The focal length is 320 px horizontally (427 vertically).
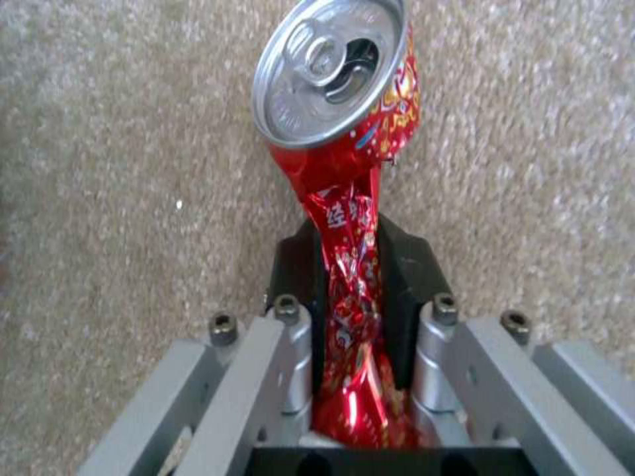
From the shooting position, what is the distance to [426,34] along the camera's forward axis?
15.1cm

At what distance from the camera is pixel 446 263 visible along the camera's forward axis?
139mm

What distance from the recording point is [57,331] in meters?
0.143

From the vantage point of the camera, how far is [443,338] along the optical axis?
0.081 m

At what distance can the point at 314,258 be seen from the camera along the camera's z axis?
10.4 cm

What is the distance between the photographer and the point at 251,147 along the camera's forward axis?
148mm

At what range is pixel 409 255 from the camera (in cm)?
10.4
